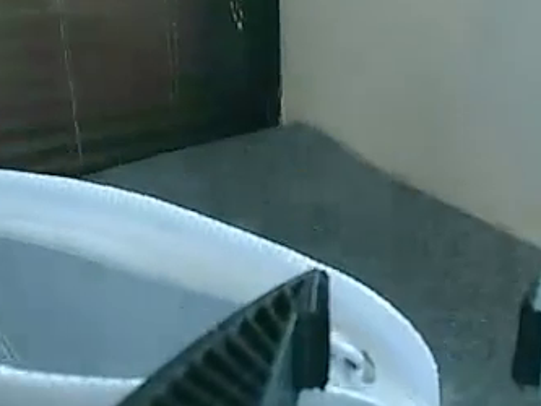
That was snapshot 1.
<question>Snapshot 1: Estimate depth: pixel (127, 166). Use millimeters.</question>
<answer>653</answer>
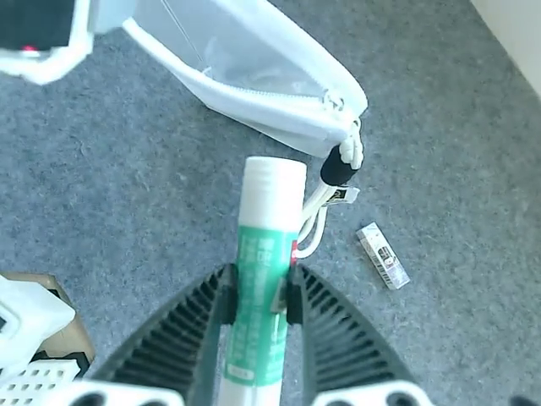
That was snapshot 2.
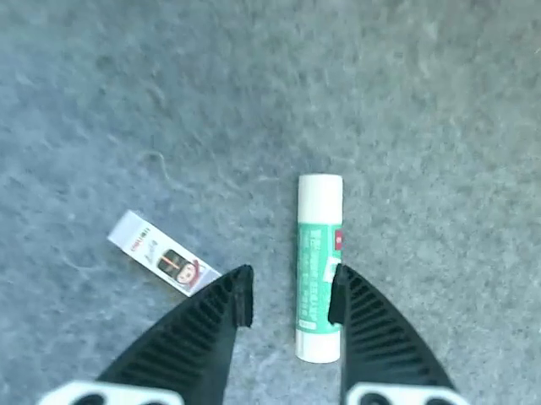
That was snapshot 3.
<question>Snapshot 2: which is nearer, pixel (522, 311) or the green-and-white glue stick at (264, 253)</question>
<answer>green-and-white glue stick at (264, 253)</answer>
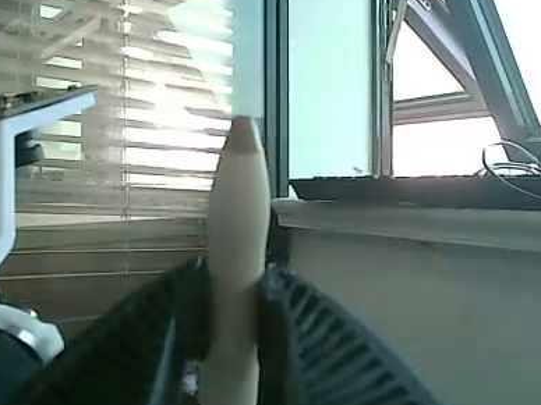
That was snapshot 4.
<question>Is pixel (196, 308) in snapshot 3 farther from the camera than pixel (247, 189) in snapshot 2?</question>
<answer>no</answer>
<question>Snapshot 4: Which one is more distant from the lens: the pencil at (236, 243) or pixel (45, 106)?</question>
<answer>pixel (45, 106)</answer>
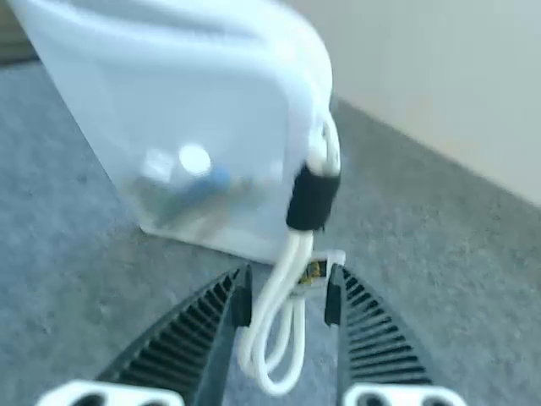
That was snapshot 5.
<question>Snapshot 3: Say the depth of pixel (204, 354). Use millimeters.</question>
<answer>88</answer>
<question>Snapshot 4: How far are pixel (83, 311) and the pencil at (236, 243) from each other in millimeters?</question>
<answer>577</answer>
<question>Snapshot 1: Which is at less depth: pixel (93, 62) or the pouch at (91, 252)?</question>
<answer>pouch at (91, 252)</answer>
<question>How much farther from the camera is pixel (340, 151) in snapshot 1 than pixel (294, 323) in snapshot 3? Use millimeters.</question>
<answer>475</answer>
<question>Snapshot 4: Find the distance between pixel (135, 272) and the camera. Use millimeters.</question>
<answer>683</answer>
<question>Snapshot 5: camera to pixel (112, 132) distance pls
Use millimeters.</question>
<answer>190</answer>
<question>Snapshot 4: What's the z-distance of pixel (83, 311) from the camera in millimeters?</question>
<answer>657</answer>
